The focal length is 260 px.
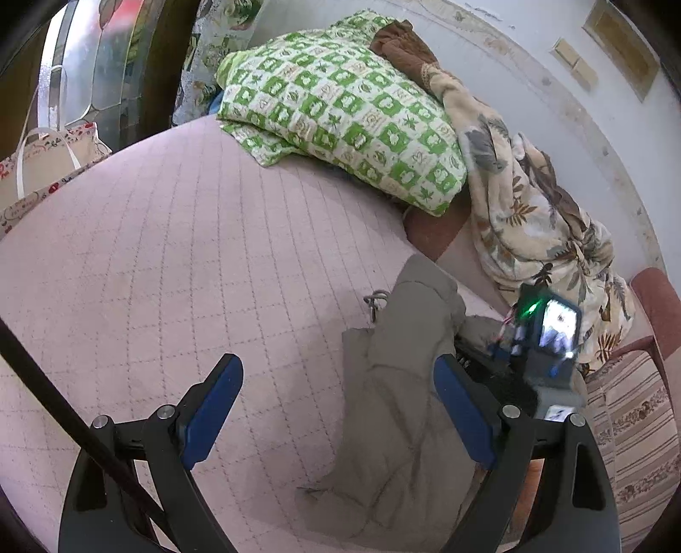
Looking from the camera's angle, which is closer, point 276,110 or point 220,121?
point 276,110

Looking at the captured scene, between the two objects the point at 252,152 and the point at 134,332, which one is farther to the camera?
the point at 252,152

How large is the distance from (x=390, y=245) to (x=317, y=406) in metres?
0.32

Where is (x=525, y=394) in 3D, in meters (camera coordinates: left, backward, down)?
(-0.144, -0.153, 0.085)

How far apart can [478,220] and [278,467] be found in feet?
1.61

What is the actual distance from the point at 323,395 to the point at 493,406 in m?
0.20

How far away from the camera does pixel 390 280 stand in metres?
0.41

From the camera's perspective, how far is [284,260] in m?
0.33

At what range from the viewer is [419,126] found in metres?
0.35

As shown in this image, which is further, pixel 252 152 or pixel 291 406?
pixel 252 152

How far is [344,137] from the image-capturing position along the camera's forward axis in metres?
0.38

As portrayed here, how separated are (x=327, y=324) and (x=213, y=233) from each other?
0.18m

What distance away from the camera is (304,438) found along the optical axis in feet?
0.69

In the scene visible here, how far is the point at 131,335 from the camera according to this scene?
0.18 meters

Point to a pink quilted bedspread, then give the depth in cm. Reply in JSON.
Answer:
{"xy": [191, 255], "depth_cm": 26.8}

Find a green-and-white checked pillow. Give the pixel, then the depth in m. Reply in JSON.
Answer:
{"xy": [340, 110], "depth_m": 0.357}

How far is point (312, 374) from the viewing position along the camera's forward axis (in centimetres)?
25.4

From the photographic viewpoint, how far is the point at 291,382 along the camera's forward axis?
9.40 inches

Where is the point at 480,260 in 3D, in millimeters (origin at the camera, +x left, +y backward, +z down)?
(-295, -490, -52)

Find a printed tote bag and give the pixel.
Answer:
[47, 166]
